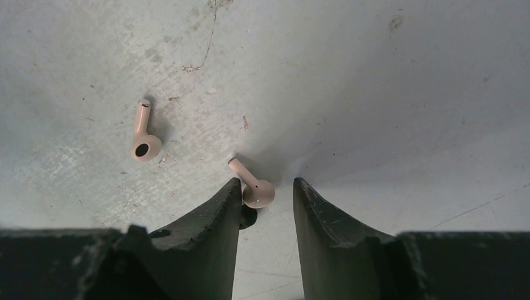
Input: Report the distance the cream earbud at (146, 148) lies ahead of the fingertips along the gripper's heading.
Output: Approximately 0.006 m.
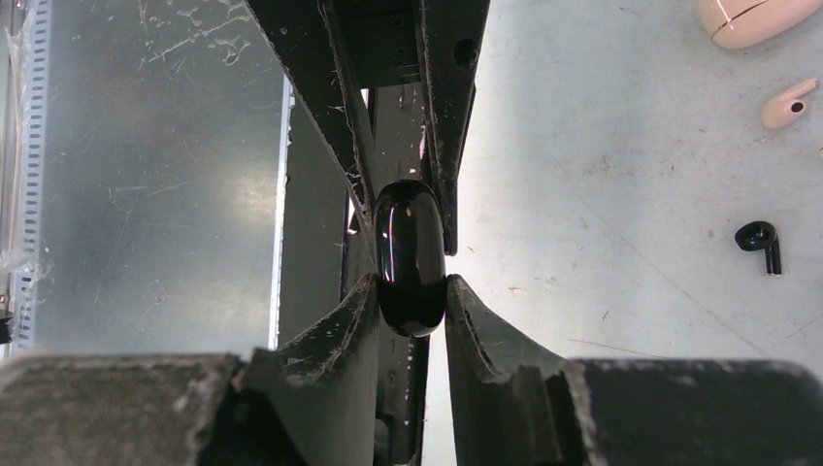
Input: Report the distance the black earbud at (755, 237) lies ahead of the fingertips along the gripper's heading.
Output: Approximately 0.060 m.
